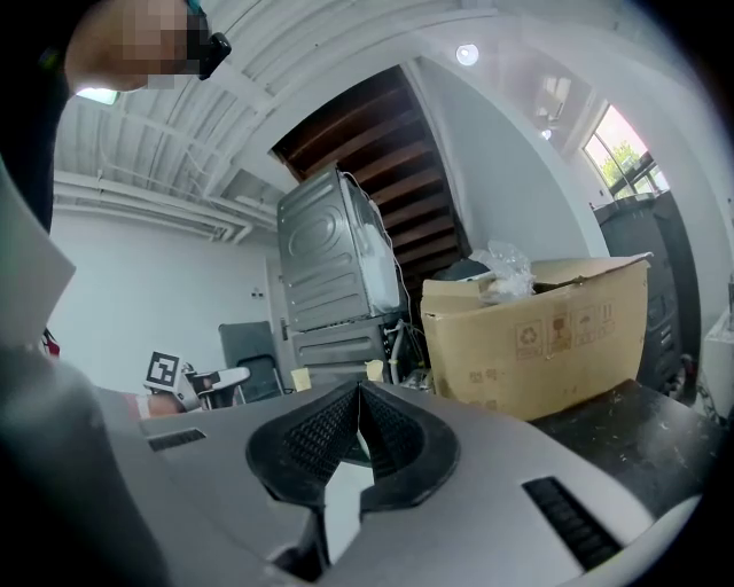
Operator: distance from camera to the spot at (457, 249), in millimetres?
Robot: 1961 mm.
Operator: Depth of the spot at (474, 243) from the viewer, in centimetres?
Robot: 181.5 cm.
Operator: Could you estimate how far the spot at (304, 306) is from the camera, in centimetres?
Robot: 81.6 cm.
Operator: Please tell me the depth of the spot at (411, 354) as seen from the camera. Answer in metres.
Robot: 0.803 m.
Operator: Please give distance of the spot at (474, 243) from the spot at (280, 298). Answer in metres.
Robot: 2.713 m.
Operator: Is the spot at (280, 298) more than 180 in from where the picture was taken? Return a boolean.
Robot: False
